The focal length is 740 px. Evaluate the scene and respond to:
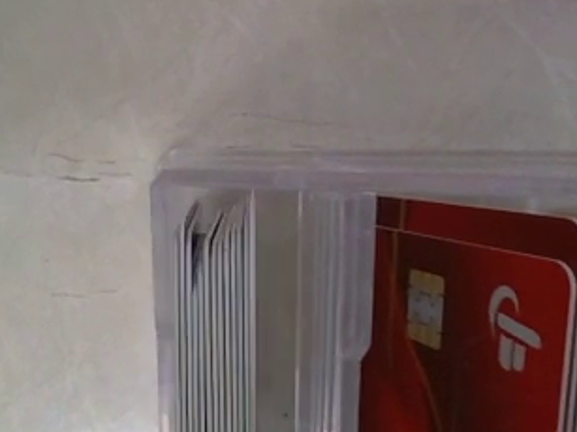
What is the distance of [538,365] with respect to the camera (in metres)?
0.090

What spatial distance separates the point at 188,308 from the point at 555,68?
87 millimetres

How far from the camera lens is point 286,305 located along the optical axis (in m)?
0.149

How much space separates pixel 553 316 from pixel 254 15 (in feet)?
0.301

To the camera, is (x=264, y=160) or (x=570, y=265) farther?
(x=264, y=160)

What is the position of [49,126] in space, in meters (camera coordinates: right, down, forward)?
(-0.054, -0.020, 0.166)

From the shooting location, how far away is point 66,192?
0.546ft

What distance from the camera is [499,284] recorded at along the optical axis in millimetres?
96

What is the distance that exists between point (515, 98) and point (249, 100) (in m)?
0.052

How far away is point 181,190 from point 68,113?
3.1cm

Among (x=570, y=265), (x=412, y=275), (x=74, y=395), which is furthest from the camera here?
(x=74, y=395)

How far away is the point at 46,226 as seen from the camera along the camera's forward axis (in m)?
0.168

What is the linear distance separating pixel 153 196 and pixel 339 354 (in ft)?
0.186

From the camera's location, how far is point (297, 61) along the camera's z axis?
15.3 centimetres

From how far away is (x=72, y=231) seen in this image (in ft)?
0.547

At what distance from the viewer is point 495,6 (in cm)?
14.4

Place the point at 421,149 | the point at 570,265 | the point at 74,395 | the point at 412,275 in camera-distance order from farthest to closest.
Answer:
the point at 74,395 > the point at 421,149 > the point at 412,275 > the point at 570,265

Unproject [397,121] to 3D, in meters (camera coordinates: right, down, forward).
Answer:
(0.021, -0.018, 0.149)

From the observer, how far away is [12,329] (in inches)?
6.81

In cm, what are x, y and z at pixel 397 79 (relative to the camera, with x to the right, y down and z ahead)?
(2.1, -2.6, 14.9)

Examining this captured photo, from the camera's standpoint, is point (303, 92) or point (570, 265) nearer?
point (570, 265)

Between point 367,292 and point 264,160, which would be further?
point 264,160
